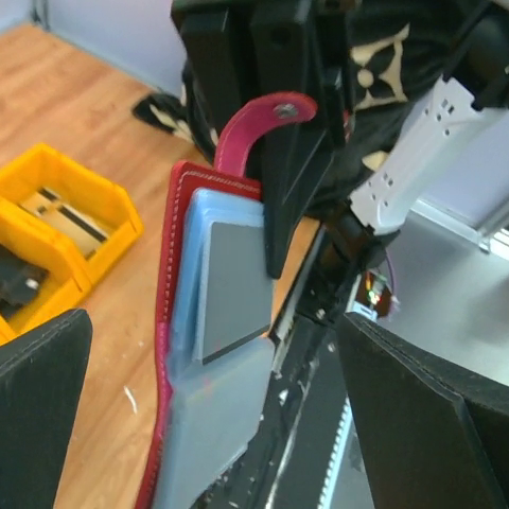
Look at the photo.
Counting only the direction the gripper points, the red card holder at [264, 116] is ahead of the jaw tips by 8.9 centimeters.
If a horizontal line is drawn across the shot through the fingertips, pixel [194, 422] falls below it.
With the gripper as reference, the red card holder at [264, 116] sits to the right.
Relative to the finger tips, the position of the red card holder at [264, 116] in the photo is higher.
